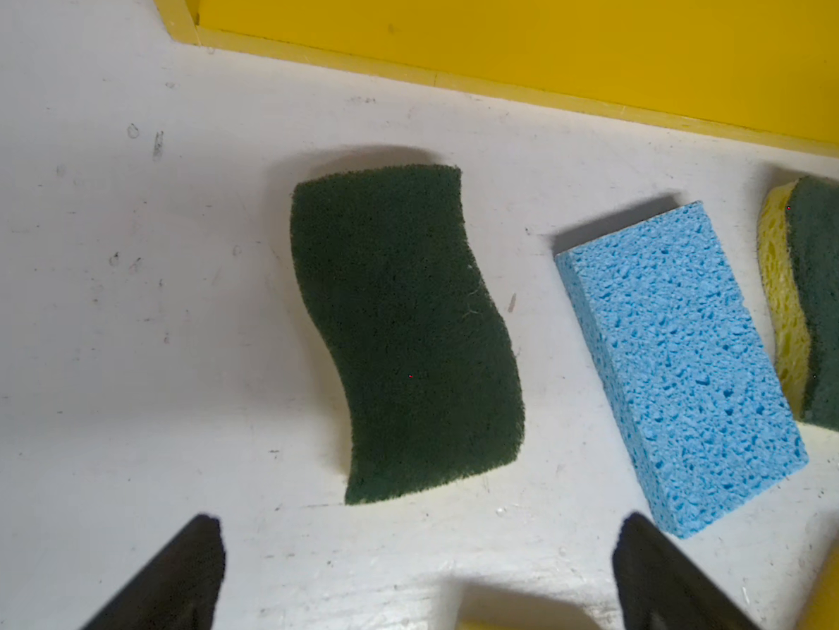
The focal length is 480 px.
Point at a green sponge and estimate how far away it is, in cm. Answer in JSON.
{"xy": [401, 307], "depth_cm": 17.5}
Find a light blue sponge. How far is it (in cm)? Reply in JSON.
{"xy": [674, 343], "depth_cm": 20.7}
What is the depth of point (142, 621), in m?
0.069
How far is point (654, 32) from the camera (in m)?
0.237
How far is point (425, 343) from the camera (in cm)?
17.5
